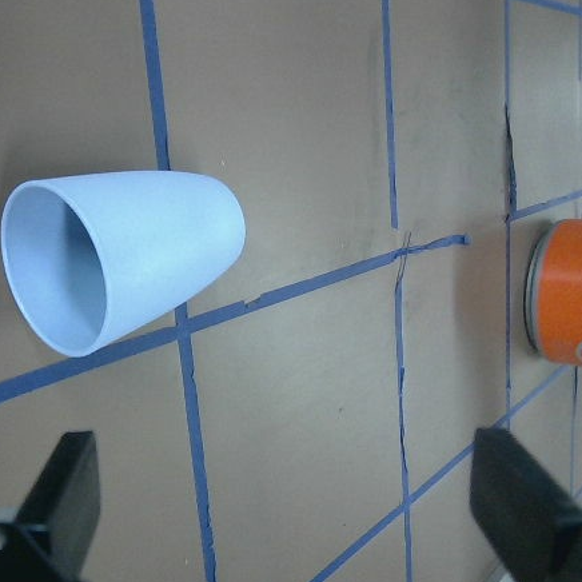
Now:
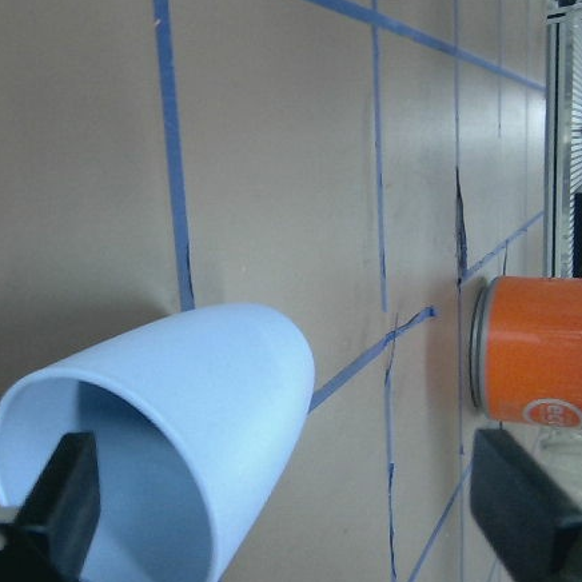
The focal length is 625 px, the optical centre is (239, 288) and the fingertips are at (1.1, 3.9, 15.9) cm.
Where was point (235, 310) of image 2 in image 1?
[179, 174]
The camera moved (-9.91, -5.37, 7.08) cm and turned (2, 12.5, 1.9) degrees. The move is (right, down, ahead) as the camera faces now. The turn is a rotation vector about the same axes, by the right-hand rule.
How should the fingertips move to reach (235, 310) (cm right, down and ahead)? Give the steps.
Same point in image 1: (179, 174)
Lens distortion: small
With the camera's turn undone = (179, 174) rotated by (-2, -12.5, -1.9) degrees = (33, 196)
Parallax in x = 33 - 235 = -202 px
Pixels from centre = 33 - 239 = -206 px
Depth = (focal length × move right - pixels from centre × move ahead) / parallax = (625 × (-9.91) - (-206) × 7.08) / (-202) = (-6193.75 - (-1458.48)) / (-202) = -4735.27 / (-202) = 23.4 cm
Right of the camera = (x - centre x) × depth / focal length = (235 - 239) × 23.4 / 625 = -0.1 cm
Down from the camera = (y - centre y) × depth / focal length = (310 - 288) × 23.4 / 625 = 0.8 cm
Offset = (right, down, depth) - fingertips = (-0.1, 0.8, 23.4) - (1.1, 3.9, 15.9) = (-1.2, -3.1, 7.5) cm
Would closing now pinch that exact spot? no
